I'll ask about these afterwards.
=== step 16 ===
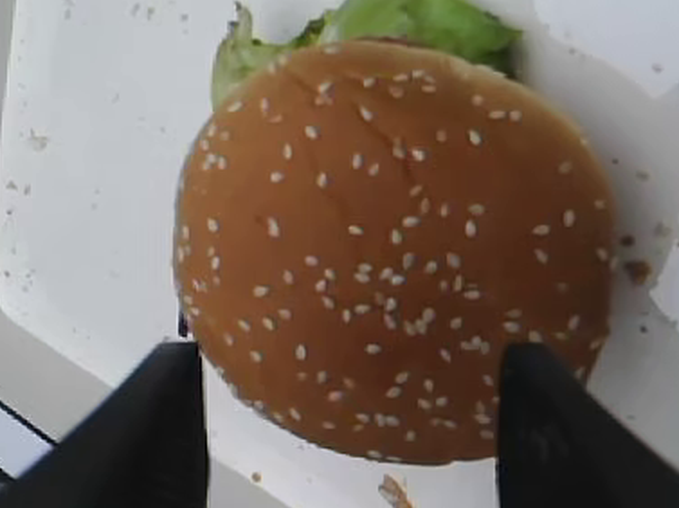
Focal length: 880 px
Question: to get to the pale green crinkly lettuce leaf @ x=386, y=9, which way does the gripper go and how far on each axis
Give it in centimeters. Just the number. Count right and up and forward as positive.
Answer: 0.8, 3.6, 9.7

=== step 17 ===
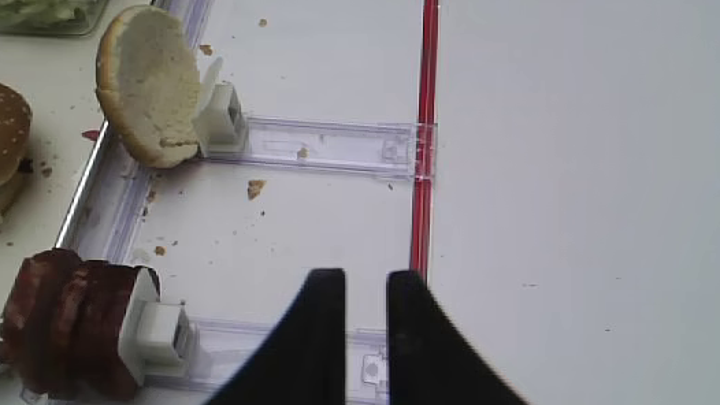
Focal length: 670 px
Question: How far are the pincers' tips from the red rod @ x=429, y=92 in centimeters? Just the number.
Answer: 32.2

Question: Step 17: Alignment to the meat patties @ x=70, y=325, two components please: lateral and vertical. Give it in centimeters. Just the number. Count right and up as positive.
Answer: -12.4, -10.2

